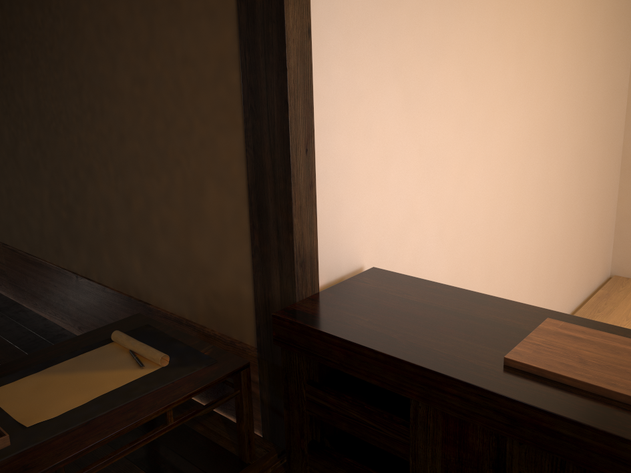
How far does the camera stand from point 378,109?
195 centimetres

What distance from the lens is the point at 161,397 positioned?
163cm

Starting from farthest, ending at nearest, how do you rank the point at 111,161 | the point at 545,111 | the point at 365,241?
the point at 545,111, the point at 111,161, the point at 365,241

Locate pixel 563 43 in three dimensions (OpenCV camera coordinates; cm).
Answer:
(132, -103, 312)

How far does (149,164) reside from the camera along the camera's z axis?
83.2 inches

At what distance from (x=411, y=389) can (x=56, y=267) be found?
2.03 meters

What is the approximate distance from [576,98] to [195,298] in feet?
8.34

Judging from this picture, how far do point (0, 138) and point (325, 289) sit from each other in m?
2.05

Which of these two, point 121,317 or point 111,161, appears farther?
point 121,317

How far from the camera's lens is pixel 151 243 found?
2222 millimetres

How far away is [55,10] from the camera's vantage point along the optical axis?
2298 millimetres

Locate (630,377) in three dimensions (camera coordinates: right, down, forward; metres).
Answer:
(0.66, 0.30, 1.25)

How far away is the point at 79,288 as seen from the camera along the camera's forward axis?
269 centimetres

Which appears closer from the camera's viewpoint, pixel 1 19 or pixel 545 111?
pixel 1 19

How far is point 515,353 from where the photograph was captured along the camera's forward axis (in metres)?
1.37

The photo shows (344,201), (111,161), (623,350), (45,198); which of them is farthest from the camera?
(45,198)

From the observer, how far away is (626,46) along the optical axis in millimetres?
4002

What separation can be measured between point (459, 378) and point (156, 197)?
4.24 ft

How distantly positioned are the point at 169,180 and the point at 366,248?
72cm

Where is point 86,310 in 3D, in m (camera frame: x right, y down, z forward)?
(-1.04, 0.33, 2.69)

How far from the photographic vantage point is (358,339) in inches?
59.2

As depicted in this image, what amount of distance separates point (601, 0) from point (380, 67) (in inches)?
91.0

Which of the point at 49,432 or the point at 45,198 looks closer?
the point at 49,432
